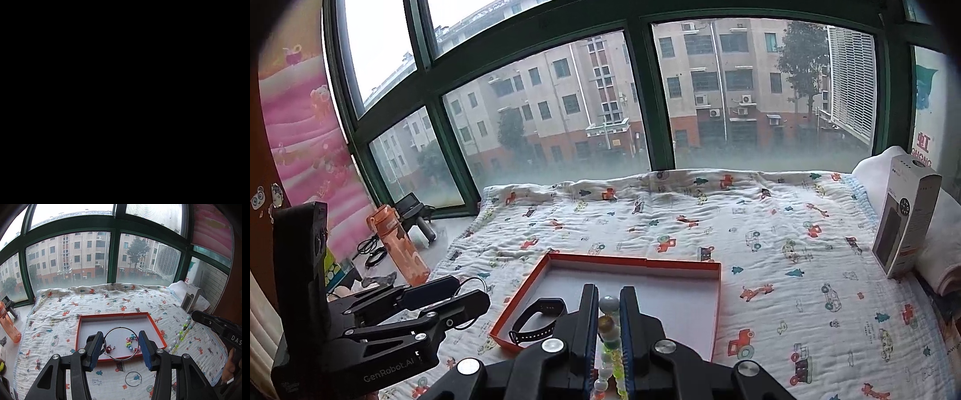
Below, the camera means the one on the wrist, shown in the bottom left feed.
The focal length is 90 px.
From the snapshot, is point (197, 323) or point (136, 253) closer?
point (197, 323)

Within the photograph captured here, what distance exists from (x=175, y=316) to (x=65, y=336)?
547mm

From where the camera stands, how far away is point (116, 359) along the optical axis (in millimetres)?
242

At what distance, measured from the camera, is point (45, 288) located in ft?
1.506

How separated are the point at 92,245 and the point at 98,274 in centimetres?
19.2

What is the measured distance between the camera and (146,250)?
52.6 cm

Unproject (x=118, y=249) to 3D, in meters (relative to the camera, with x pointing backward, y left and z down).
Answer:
(-0.453, 0.018, -0.343)

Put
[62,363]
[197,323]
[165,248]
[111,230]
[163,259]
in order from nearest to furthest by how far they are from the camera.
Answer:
[62,363], [111,230], [197,323], [165,248], [163,259]

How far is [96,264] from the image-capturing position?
50.2cm

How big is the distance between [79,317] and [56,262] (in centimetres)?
37.7

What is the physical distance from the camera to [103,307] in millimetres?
458

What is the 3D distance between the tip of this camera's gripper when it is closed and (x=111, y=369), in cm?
18.0

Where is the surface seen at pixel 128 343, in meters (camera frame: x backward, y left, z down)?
(-0.303, -0.024, 0.117)

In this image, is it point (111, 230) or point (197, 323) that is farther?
point (197, 323)

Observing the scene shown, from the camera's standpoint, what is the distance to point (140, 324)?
0.393 meters

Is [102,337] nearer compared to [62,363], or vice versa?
[62,363]

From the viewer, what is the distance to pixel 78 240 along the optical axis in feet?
1.223

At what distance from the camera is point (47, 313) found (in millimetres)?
363

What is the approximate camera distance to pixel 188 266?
62.2 centimetres

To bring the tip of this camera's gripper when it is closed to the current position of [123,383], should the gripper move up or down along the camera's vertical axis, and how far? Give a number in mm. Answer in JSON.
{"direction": "down", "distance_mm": 176}

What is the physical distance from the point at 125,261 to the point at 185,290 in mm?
517

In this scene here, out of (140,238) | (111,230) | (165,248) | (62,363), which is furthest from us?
(165,248)

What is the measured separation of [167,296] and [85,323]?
56.4 centimetres

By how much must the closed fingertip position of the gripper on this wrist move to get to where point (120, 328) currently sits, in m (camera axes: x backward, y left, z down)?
(-0.235, 0.004, 0.043)

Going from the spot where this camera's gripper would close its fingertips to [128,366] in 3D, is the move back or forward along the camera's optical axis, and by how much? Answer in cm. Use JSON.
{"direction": "forward", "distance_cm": 11.6}

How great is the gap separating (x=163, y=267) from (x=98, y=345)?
2.537 ft

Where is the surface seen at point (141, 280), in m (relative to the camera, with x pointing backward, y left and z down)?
(-0.669, -0.150, -0.212)
